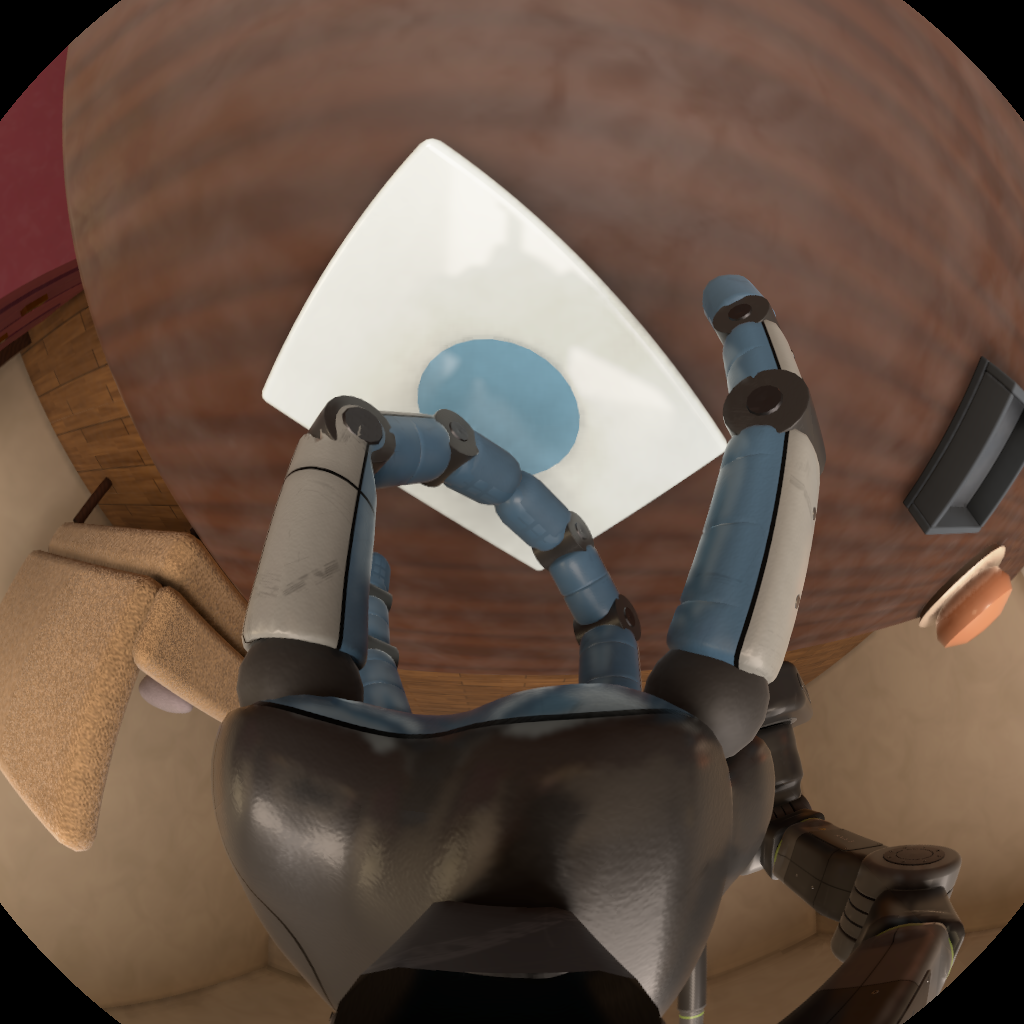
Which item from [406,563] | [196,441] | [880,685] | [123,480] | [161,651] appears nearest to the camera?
[196,441]

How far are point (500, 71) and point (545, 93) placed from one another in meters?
0.017

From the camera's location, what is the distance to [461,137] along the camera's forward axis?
0.084 metres

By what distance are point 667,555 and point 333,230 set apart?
0.803ft

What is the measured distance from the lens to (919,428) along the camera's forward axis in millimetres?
149

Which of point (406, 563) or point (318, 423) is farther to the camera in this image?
point (406, 563)

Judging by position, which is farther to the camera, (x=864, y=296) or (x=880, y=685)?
(x=880, y=685)

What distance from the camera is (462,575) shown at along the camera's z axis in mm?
246

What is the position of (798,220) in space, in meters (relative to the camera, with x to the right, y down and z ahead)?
(0.113, -0.115, 0.092)

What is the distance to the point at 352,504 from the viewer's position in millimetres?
61

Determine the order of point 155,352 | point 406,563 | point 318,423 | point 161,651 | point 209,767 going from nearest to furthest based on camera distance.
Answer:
point 318,423, point 155,352, point 406,563, point 161,651, point 209,767

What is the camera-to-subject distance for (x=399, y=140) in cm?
8.3

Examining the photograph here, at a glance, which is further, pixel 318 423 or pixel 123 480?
pixel 123 480

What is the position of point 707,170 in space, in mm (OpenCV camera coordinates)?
(69, -120, 86)

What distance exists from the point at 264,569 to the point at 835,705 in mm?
4706

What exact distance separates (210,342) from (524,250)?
5.72 inches

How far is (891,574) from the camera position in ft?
0.880

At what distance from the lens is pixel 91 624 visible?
565 millimetres

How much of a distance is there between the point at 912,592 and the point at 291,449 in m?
0.665

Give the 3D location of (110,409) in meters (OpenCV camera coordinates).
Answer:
(-1.598, -0.408, 0.910)

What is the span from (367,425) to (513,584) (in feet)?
0.633

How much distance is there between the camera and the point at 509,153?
8.9cm

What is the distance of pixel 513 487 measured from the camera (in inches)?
4.59
